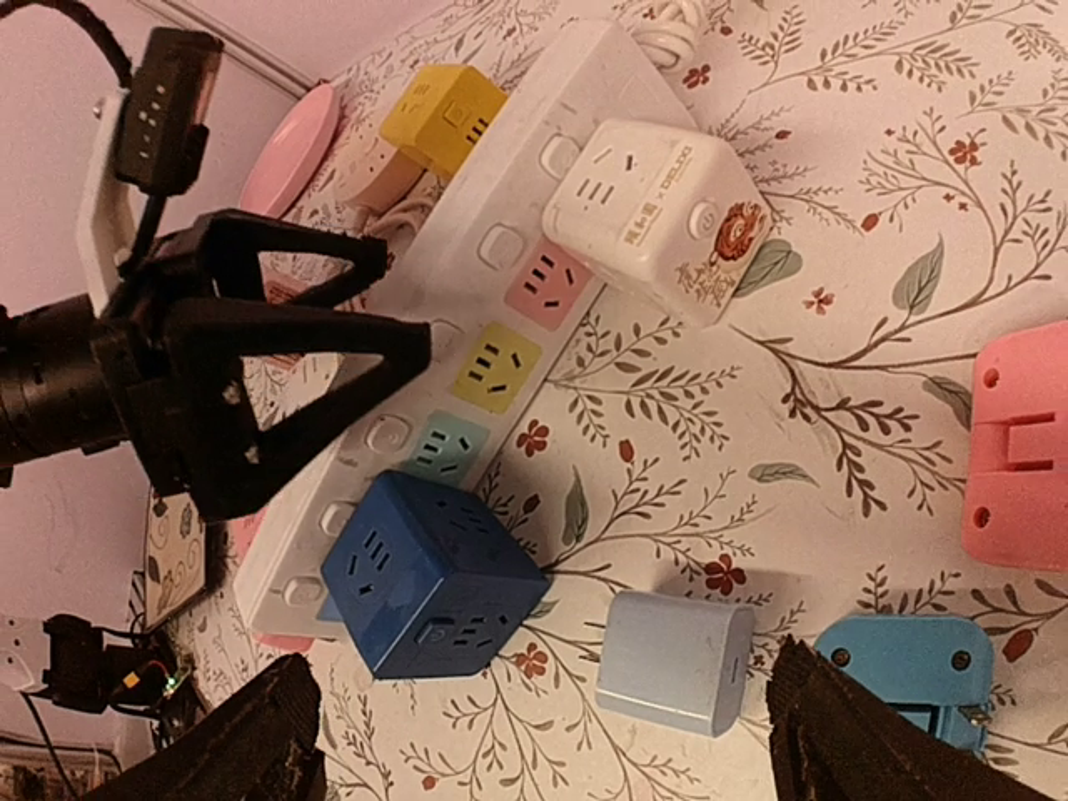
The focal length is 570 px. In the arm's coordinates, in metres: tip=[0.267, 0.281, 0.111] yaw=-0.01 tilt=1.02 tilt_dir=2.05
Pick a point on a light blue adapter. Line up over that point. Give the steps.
Light blue adapter: pixel (676, 661)
Spot straight below the gripper: (705, 658)
Offset right in the picture ≈ -0.009 m
Offset up in the picture ≈ 0.000 m
Picture right, in the arm's axes = (cos(yaw), sin(yaw)) = (cos(-0.01), sin(-0.01)) = (1.000, -0.010)
Picture up, in the arm's axes = (-sin(yaw), cos(yaw)) = (0.010, 1.000)
Move = offset right × picture right + offset up × picture up = -0.009 × (1.000, -0.010) + 0.000 × (0.010, 1.000) = (-0.009, 0.000) m
Target = tip + move = (0.267, 0.281) + (-0.009, 0.000) = (0.258, 0.281) m
Distance to move = √((-0.009)² + 0.000²) = 0.009 m
Lined up to begin with (within 0.02 m)? 0.009 < 0.02, so yes
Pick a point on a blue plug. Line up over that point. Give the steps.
Blue plug: pixel (910, 668)
Spot straight below the gripper: (705, 658)
Offset right in the picture ≈ 0.058 m
Offset up in the picture ≈ -0.010 m
Picture right, in the arm's axes = (cos(yaw), sin(yaw)) = (cos(-0.01), sin(-0.01)) = (1.000, -0.010)
Picture up, in the arm's axes = (-sin(yaw), cos(yaw)) = (0.010, 1.000)
Move = offset right × picture right + offset up × picture up = 0.058 × (1.000, -0.010) + (-0.010) × (0.010, 1.000) = (0.058, -0.011) m
Target = tip + move = (0.267, 0.281) + (0.058, -0.011) = (0.325, 0.270) m
Distance to move = √(0.058² + (-0.011)²) = 0.059 m
Lined up to begin with (within 0.02 m)? 0.059 ≥ 0.02, so no
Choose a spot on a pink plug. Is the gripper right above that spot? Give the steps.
Pink plug: pixel (1018, 443)
Spot straight below the gripper: (705, 658)
Offset right in the picture ≈ 0.099 m
Offset up in the picture ≈ 0.043 m
Picture right, in the arm's axes = (cos(yaw), sin(yaw)) = (cos(-0.01), sin(-0.01)) = (1.000, -0.010)
Picture up, in the arm's axes = (-sin(yaw), cos(yaw)) = (0.010, 1.000)
Move = offset right × picture right + offset up × picture up = 0.099 × (1.000, -0.010) + 0.043 × (0.010, 1.000) = (0.099, 0.042) m
Target = tip + move = (0.267, 0.281) + (0.099, 0.042) = (0.366, 0.323) m
Distance to move = √(0.099² + 0.042²) = 0.108 m
Lined up (within 0.02 m)? 0.108 ≥ 0.02, so no
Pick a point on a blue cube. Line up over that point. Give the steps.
Blue cube: pixel (431, 573)
Spot straight below the gripper: (705, 658)
Offset right in the picture ≈ -0.079 m
Offset up in the picture ≈ 0.030 m
Picture right, in the arm's axes = (cos(yaw), sin(yaw)) = (cos(-0.01), sin(-0.01)) = (1.000, -0.010)
Picture up, in the arm's axes = (-sin(yaw), cos(yaw)) = (0.010, 1.000)
Move = offset right × picture right + offset up × picture up = -0.079 × (1.000, -0.010) + 0.030 × (0.010, 1.000) = (-0.079, 0.031) m
Target = tip + move = (0.267, 0.281) + (-0.079, 0.031) = (0.188, 0.312) m
Distance to move = √((-0.079)² + 0.031²) = 0.085 m
Lined up to begin with (within 0.02 m)? 0.085 ≥ 0.02, so no
